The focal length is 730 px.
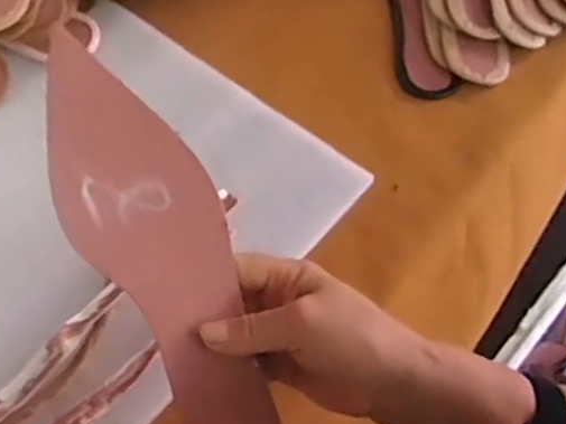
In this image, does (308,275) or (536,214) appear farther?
(536,214)

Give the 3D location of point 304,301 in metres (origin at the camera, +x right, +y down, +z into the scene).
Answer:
(0.011, 0.044, 0.359)

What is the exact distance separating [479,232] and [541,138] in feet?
0.32

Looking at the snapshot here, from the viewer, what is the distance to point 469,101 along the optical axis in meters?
0.58

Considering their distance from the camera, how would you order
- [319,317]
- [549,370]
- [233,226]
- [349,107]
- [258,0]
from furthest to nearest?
[549,370], [258,0], [349,107], [233,226], [319,317]

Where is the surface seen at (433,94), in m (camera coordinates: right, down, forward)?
(0.120, -0.094, 0.584)

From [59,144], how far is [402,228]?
26.1 centimetres

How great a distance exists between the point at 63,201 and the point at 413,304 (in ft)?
0.94

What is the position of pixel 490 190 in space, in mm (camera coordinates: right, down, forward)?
(160, -16, 559)

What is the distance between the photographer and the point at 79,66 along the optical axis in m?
0.36

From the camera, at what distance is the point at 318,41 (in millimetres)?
612

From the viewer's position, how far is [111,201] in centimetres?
36.3

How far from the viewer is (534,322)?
93.7cm

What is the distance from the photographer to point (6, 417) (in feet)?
1.44

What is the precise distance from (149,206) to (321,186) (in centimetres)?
19.1

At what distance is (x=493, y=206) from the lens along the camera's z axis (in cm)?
56.3

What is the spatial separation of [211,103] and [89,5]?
0.14 metres

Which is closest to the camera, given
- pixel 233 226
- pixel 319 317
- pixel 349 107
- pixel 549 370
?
pixel 319 317

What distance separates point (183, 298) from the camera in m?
0.37

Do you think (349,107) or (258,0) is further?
(258,0)

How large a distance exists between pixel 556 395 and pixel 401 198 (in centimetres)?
19.6

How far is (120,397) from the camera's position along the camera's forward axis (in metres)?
0.45

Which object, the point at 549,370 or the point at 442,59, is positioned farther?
the point at 549,370
